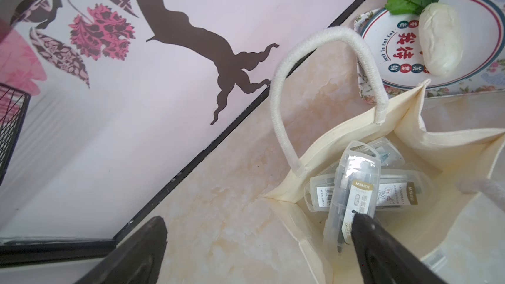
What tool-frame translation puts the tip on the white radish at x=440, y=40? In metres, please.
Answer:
Looks like 0.283 metres right, 0.050 metres up and 0.256 metres forward.
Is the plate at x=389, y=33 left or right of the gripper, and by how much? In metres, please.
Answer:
0.266 metres right or so.
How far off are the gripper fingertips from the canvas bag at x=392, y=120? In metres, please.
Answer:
Estimated at 0.233 metres.
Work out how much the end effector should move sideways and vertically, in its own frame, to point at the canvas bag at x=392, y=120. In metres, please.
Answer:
Aligning the claw with the canvas bag at x=392, y=120 in the end effector's frame takes 0.171 metres right and 0.027 metres down.
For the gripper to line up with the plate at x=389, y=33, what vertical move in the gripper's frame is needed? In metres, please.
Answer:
0.051 metres up.
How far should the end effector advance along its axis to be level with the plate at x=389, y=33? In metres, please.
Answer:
0.356 metres forward.
